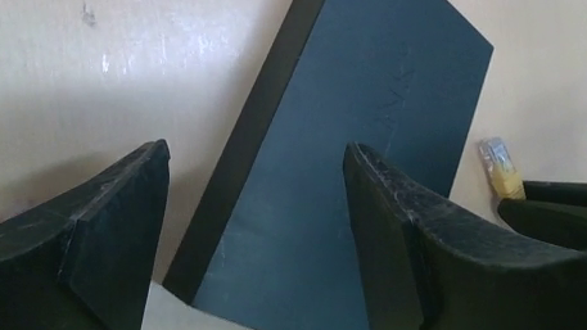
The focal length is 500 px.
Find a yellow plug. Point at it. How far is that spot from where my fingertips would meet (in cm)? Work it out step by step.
Where the fingertips would meet: pixel (256, 151), depth ≈ 14.9 cm
Yellow plug: pixel (500, 168), depth ≈ 27.4 cm
Forward = object depth − fingertip depth = 27.4 − 14.9 = 12.5 cm
Right of the fingertips ≈ 12.9 cm
Down from the fingertips ≈ 2.3 cm
Distance = √(forward² + right² + down²) = √(12.5² + 12.9² + 2.3²) = 18.1 cm
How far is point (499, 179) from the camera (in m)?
0.274
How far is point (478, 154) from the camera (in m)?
0.275
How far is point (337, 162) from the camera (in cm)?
18.8
